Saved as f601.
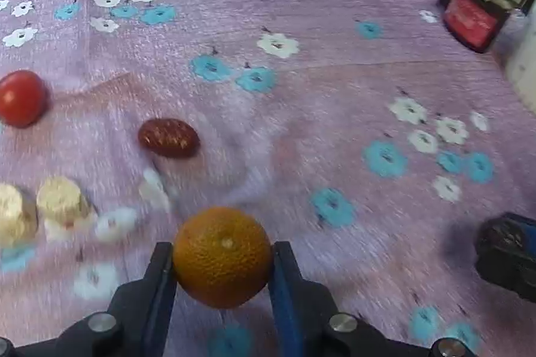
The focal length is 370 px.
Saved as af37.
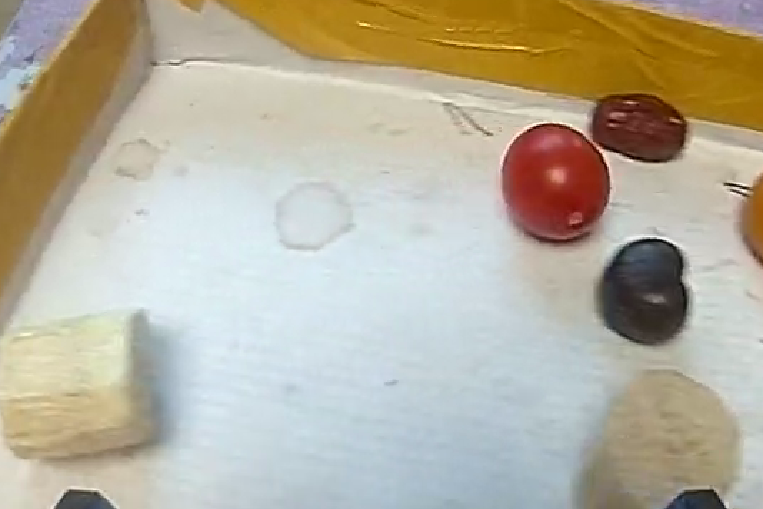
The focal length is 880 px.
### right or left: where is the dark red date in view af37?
right

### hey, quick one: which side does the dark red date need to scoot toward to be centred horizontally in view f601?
right

